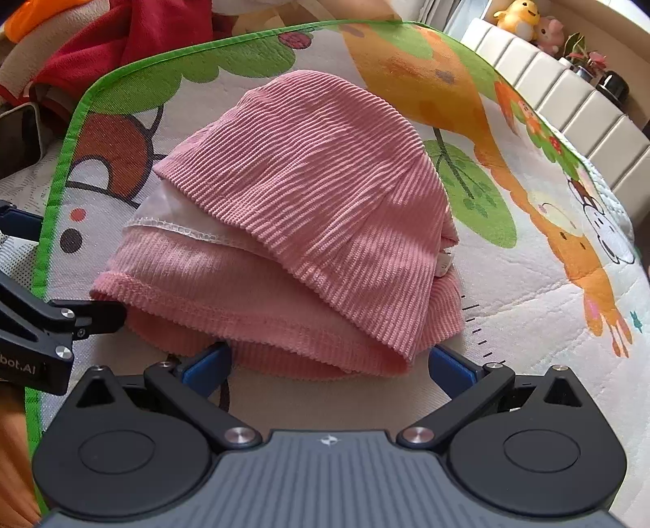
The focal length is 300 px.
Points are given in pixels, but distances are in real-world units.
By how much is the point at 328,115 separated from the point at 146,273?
146mm

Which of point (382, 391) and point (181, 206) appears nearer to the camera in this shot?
point (181, 206)

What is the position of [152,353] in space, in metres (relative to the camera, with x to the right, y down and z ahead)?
(-0.094, 0.039, 0.141)

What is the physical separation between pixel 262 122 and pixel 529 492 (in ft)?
0.654

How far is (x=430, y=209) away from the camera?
7.45 inches

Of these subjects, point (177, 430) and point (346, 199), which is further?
point (346, 199)

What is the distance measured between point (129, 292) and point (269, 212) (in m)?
0.078

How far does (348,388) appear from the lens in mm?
168

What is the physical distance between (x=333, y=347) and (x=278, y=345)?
2.7 cm

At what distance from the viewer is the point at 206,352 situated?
114 millimetres

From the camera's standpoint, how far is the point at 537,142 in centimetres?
48.9

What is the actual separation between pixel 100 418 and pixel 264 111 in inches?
7.16

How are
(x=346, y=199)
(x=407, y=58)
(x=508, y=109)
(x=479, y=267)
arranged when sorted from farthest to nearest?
(x=508, y=109)
(x=407, y=58)
(x=479, y=267)
(x=346, y=199)

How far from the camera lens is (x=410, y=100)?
330mm

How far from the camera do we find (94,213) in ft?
0.498

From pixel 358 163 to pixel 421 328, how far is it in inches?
4.10

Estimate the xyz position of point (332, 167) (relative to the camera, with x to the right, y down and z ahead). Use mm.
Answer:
(2, -63, 166)

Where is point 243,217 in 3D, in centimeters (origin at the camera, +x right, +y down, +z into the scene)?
(-3.9, -2.8, 13.5)

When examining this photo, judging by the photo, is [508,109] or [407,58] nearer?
[407,58]

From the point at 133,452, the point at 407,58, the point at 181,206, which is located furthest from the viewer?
the point at 407,58

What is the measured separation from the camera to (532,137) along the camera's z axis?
482mm

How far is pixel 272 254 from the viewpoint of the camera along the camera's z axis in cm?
13.8

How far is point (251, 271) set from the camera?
14.0cm
